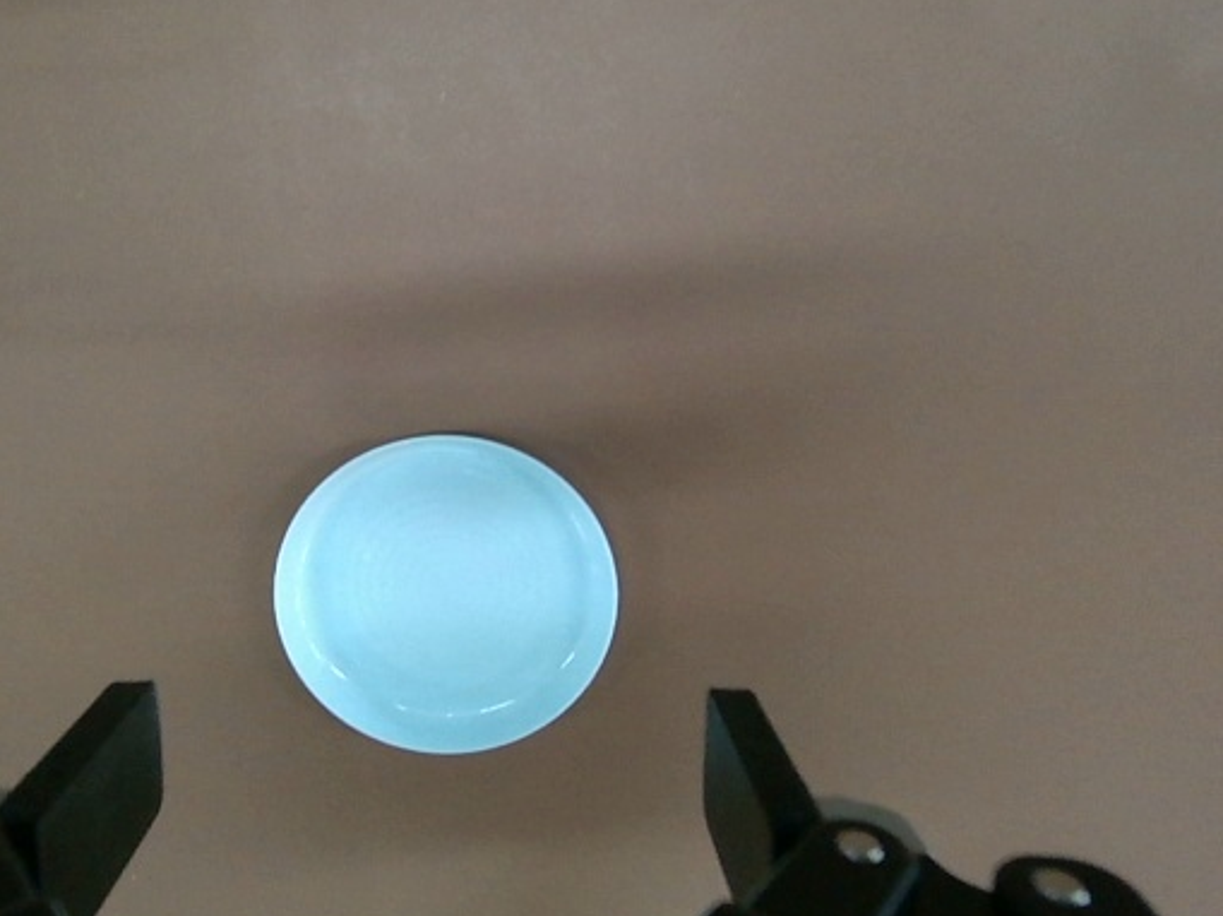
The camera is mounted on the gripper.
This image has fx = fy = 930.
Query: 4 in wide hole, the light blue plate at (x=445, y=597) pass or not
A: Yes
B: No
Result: B: No
